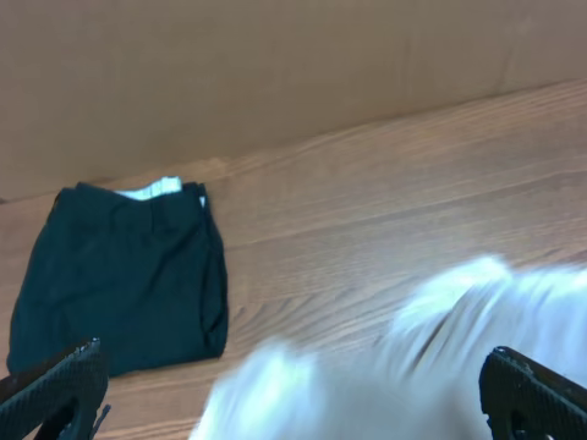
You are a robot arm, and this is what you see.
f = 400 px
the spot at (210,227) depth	0.560 m
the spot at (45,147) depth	0.569 m
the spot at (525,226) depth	0.506 m
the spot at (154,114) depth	0.539 m
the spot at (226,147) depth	0.624 m
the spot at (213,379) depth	0.485 m
